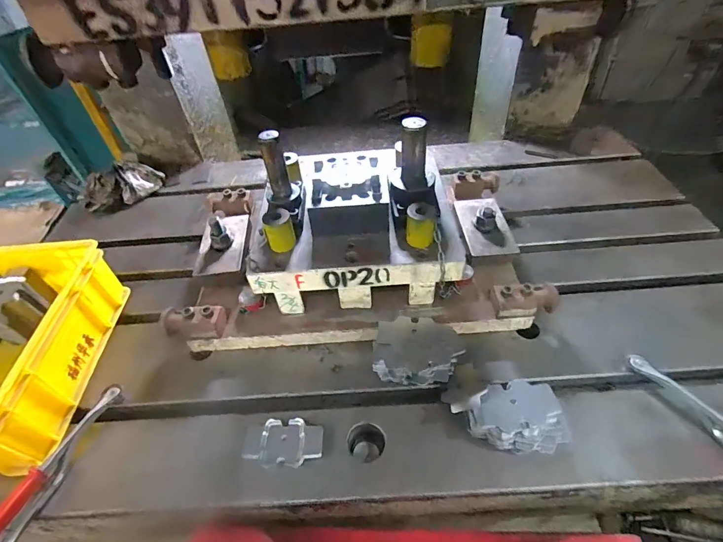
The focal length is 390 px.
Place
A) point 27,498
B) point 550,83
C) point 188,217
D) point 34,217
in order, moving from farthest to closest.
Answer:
point 34,217 > point 550,83 > point 188,217 > point 27,498

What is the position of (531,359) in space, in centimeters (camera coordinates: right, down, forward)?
(26.1, 13.6, 59.3)

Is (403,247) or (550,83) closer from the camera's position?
(403,247)

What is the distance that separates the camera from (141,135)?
40.36 inches

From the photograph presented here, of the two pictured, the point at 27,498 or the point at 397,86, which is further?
the point at 397,86

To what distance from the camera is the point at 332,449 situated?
525 millimetres

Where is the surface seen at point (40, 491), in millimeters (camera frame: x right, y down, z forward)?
(-421, 289, 506)

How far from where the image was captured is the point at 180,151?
1.047 metres

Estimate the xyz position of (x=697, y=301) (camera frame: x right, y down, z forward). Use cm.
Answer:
(60.6, 5.5, 69.6)

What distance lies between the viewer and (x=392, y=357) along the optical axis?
22.09 inches

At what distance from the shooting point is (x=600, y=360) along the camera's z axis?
584mm

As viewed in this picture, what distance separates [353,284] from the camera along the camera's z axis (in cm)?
58.7

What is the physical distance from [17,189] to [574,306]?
2395mm

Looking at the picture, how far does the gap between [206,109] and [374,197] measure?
32.28 inches

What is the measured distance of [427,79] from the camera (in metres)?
1.822

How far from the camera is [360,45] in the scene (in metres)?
1.969

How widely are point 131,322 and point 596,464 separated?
0.764 metres

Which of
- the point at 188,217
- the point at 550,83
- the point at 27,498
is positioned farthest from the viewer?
the point at 550,83

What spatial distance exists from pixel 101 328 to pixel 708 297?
3.485 feet

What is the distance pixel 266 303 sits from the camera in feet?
2.139

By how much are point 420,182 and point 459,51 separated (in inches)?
56.11

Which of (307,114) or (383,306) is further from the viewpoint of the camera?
(307,114)

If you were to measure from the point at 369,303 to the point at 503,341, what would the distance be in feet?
0.726
